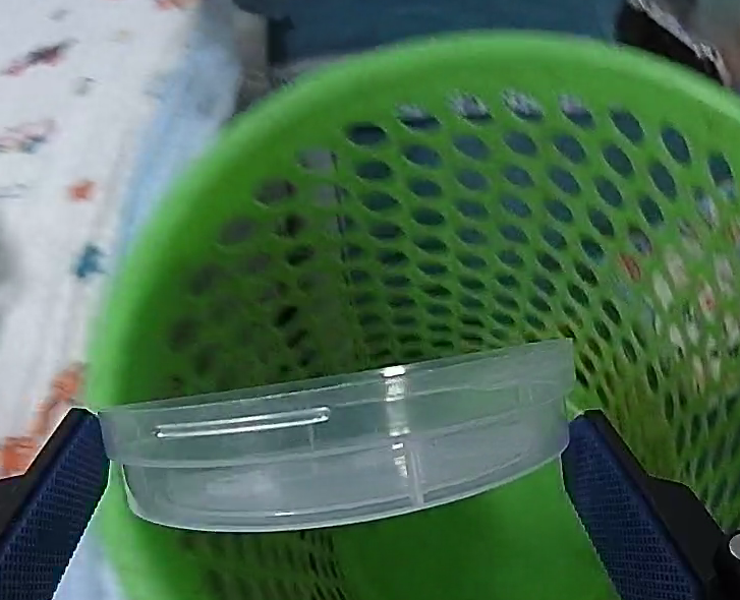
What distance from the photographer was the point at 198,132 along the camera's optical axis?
26.7 centimetres

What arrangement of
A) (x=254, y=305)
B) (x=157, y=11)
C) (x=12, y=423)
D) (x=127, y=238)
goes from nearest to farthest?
(x=12, y=423) → (x=127, y=238) → (x=254, y=305) → (x=157, y=11)

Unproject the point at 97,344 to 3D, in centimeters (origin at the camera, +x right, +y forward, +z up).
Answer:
(-8.7, 18.8, -1.5)

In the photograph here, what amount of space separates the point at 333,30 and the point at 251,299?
0.71 m

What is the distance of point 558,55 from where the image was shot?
0.24 meters

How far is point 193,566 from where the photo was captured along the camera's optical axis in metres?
0.16

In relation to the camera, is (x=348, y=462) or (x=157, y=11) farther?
(x=157, y=11)

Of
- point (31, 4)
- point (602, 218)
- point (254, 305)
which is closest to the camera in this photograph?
point (254, 305)

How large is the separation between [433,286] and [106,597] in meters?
0.24

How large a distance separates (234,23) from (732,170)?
1.049ft

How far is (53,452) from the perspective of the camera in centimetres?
9.4

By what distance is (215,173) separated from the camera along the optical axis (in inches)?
8.67

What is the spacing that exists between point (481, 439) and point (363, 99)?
18.0 cm

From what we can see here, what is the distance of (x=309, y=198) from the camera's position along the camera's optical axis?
25.7 centimetres

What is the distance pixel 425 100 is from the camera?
24.9 cm

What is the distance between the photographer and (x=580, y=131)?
25.7cm

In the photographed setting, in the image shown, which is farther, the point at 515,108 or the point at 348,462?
the point at 515,108

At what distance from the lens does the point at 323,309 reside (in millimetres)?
301

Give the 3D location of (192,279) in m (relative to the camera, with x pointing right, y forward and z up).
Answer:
(-0.062, 0.214, 0.007)

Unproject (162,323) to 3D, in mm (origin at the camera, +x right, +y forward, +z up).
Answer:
(-68, 200, -9)

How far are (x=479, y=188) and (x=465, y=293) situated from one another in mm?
79

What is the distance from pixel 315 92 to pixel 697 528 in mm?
206

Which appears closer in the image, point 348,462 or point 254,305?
point 348,462
